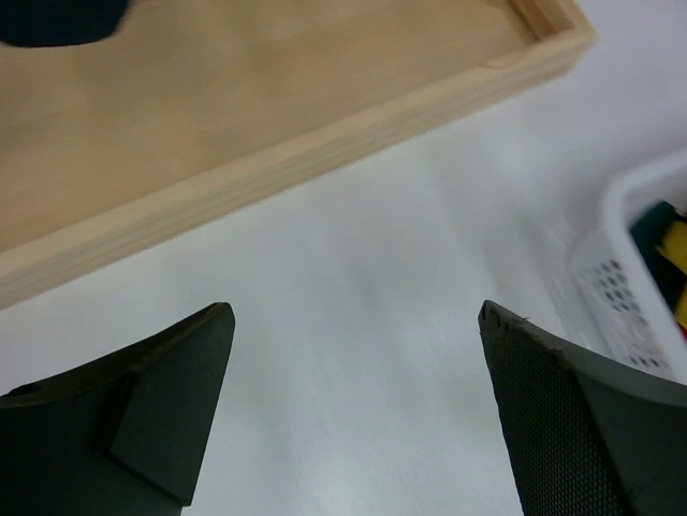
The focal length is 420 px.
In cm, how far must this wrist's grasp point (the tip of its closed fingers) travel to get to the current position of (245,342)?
18.8

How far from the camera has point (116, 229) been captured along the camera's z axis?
0.914 ft

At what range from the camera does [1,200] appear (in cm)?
31.6

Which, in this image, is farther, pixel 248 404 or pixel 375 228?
pixel 375 228

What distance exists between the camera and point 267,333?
1.045 ft

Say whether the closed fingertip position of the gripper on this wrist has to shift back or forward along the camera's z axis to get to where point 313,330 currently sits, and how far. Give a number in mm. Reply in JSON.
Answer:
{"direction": "forward", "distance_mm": 174}

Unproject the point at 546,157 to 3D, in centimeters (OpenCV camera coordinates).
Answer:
(18.7, -9.6, 39.5)

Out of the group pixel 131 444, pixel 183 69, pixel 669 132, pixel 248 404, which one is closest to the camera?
pixel 131 444

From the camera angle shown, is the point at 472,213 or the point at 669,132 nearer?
the point at 472,213

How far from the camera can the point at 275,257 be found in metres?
0.335

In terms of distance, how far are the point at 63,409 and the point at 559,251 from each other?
0.384 m

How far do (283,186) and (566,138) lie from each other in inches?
10.92

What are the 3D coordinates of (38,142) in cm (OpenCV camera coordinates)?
(-24.9, -9.3, 33.1)

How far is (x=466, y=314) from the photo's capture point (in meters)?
0.343

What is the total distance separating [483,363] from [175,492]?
0.905ft

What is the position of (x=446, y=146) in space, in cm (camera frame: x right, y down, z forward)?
(8.9, -10.2, 38.3)

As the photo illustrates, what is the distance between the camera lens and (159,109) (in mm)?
352

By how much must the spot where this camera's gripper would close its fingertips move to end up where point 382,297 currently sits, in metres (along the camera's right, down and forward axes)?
(0.026, 0.012, 0.188)

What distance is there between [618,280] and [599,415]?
0.259m

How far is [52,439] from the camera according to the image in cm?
6.3

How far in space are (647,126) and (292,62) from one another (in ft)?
1.181

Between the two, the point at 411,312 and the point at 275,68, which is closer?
the point at 411,312

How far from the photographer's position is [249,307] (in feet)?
1.055

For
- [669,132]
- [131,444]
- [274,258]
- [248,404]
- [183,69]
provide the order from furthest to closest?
[669,132], [183,69], [274,258], [248,404], [131,444]

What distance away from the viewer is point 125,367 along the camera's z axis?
89mm

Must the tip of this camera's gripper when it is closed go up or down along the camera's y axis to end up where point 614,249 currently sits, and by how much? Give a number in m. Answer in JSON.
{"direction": "up", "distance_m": 0.025}

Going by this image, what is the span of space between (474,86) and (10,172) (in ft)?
1.238
